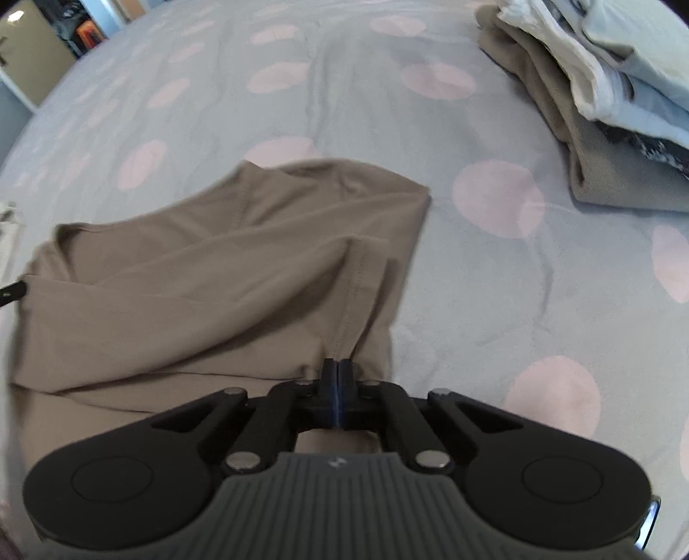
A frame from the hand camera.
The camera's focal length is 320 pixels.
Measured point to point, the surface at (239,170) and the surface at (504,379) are 0.24m apart.
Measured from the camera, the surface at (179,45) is 0.43m away.
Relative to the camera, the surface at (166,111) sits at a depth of 0.33m.
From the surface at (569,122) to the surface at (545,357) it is 0.17m.
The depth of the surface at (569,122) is 0.17m.
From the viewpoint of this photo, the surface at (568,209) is 0.19m away.
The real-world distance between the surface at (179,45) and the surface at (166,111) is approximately 0.28m.
